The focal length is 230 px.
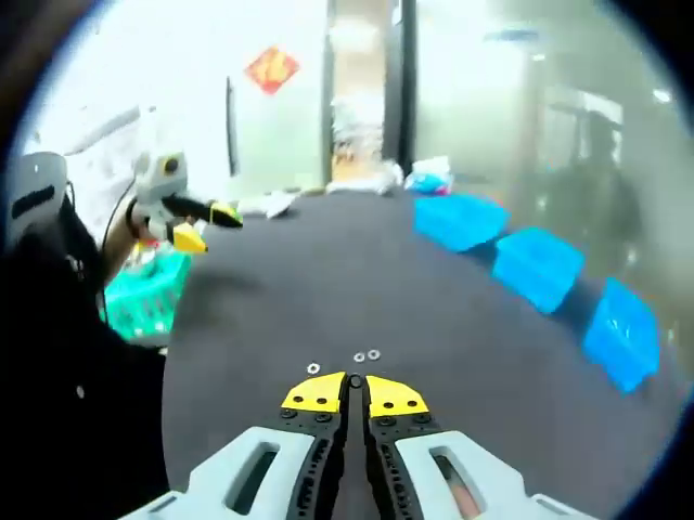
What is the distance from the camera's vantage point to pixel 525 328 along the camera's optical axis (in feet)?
0.659

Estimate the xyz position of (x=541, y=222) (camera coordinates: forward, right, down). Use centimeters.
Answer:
(41.3, 44.1, -10.9)

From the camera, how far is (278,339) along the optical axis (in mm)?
199

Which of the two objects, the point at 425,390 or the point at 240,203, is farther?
the point at 240,203

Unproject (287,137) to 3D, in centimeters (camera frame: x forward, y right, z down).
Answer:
(140.8, -49.9, -94.4)

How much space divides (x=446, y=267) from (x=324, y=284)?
0.554 feet

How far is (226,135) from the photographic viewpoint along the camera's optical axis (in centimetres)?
123.7

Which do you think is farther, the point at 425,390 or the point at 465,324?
the point at 465,324

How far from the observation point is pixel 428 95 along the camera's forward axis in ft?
1.976

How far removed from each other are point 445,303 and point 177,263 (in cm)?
147.0

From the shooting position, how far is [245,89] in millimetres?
1101

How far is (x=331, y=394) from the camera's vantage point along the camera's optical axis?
0.263ft

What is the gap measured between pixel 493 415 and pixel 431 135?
0.803 metres

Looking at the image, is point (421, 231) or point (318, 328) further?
point (421, 231)

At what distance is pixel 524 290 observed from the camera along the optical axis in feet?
0.797

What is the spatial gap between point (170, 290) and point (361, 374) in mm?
1323

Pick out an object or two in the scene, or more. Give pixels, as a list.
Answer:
- bins [461, 220]
- teal basket [141, 293]

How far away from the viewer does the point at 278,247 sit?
0.351 meters
